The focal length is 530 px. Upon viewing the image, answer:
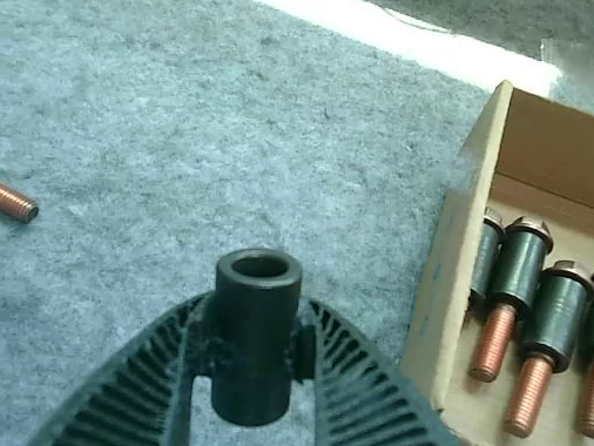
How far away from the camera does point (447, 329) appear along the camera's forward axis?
154 millimetres

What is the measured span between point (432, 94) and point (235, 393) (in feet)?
0.750

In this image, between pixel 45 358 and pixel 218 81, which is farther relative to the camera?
pixel 218 81

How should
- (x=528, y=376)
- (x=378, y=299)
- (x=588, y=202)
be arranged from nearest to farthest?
1. (x=528, y=376)
2. (x=378, y=299)
3. (x=588, y=202)

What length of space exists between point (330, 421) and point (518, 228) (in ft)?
0.545

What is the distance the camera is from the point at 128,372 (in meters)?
0.091

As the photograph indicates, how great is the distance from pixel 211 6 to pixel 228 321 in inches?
9.91

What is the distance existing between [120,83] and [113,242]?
94 millimetres

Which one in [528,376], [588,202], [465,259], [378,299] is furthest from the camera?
[588,202]

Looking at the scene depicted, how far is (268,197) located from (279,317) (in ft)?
0.418

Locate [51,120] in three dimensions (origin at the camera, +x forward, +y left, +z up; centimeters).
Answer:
(24.1, 11.3, 4.7)

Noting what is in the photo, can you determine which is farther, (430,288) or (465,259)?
(430,288)

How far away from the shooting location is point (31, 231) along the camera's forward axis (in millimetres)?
207

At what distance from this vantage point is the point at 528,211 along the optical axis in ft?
0.833

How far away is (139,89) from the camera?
260 millimetres

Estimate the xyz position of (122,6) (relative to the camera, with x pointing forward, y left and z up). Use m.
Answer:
(0.298, 0.100, 0.124)

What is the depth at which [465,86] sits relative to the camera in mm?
306

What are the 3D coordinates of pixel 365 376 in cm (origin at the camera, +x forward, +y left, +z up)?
(9.6, -1.2, -2.7)

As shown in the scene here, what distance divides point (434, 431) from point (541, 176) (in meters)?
0.208

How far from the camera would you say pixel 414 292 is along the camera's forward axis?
0.220m

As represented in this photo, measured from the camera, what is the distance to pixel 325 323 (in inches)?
4.60

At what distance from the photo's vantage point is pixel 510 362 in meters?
0.207

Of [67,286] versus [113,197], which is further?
[113,197]
